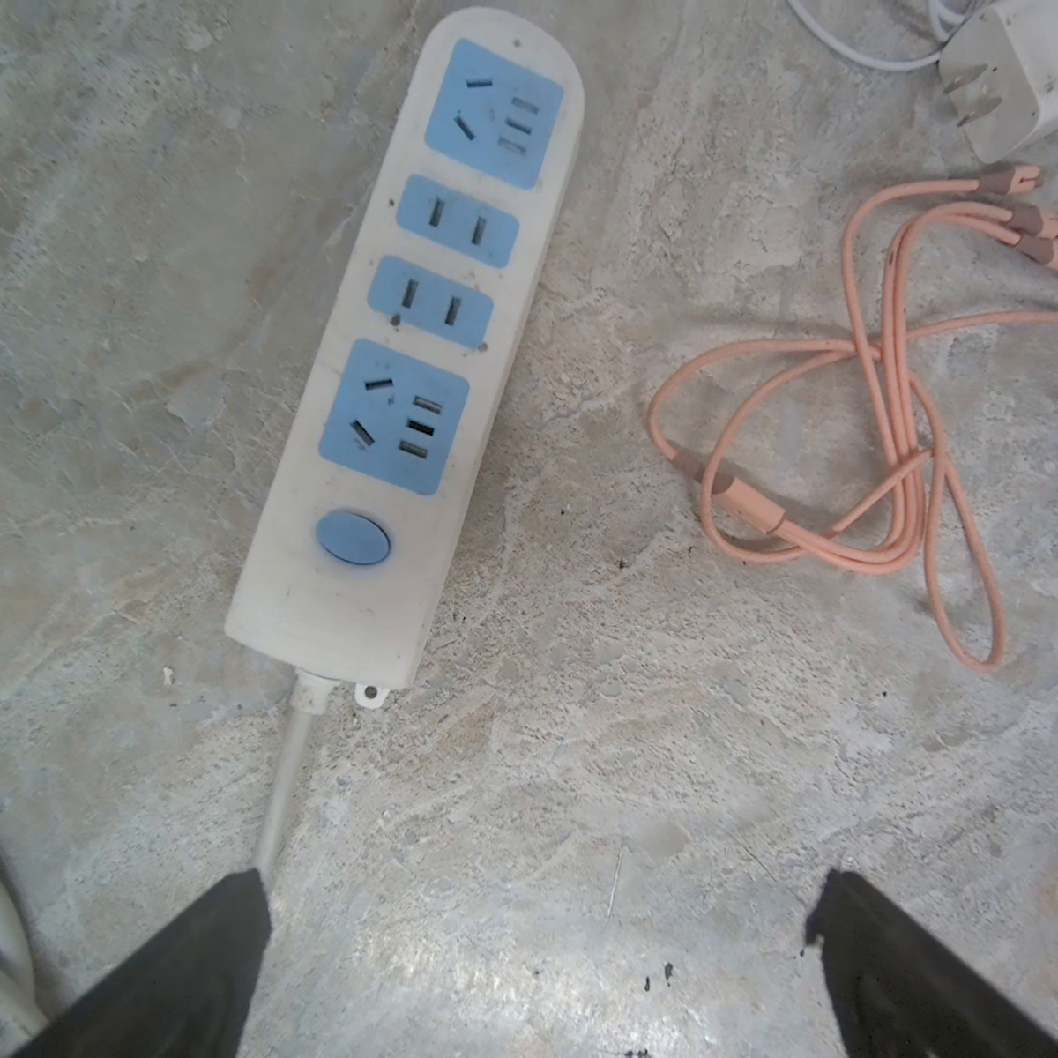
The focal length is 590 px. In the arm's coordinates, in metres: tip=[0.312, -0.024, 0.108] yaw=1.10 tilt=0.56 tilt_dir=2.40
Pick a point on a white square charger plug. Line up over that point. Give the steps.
White square charger plug: at (1044, 78)
Going straight down, the gripper lands at: (484, 750)
Gap right in the image ≈ 0.195 m
Gap up in the image ≈ 0.221 m
Image right, in the arm's axes = (cos(yaw), sin(yaw)) = (cos(1.10), sin(1.10)) = (0.454, 0.891)
Image up, in the arm's axes = (-sin(yaw), cos(yaw)) = (-0.891, 0.454)
Move = gap right · image right + gap up · image up = 0.195 · (0.454, 0.891) + 0.221 · (-0.891, 0.454) = (-0.108, 0.274) m
New position = tip + move = (0.312, -0.024) + (-0.108, 0.274) = (0.204, 0.250) m
Length of the move = √((-0.108)² + 0.274²) = 0.295 m
Lined up already (within 0.02 m)? 0.295 ≥ 0.02, so no
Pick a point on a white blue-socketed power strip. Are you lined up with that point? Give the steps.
White blue-socketed power strip: at (406, 367)
Going straight down, the gripper lands at: (484, 750)
Gap right in the image ≈ -0.026 m
Gap up in the image ≈ 0.108 m
Image right, in the arm's axes = (cos(yaw), sin(yaw)) = (cos(1.10), sin(1.10)) = (0.454, 0.891)
Image up, in the arm's axes = (-sin(yaw), cos(yaw)) = (-0.891, 0.454)
Move = gap right · image right + gap up · image up = -0.026 · (0.454, 0.891) + 0.108 · (-0.891, 0.454) = (-0.108, 0.026) m
New position = tip + move = (0.312, -0.024) + (-0.108, 0.026) = (0.204, 0.002) m
Length of the move = √((-0.108)² + 0.026²) = 0.111 m
Lined up (within 0.02 m)? 0.111 ≥ 0.02, so no
